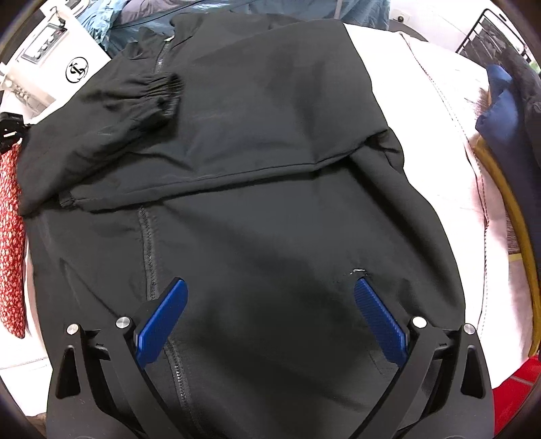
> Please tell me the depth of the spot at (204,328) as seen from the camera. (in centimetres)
16.8 centimetres.
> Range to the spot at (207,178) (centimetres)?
17.8 centimetres.
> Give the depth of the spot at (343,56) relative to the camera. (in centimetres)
17.0 centimetres.
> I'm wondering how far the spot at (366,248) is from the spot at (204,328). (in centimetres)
16.2 centimetres.
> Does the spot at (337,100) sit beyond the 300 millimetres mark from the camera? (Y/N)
N.
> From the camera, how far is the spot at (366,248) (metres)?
0.166 metres.
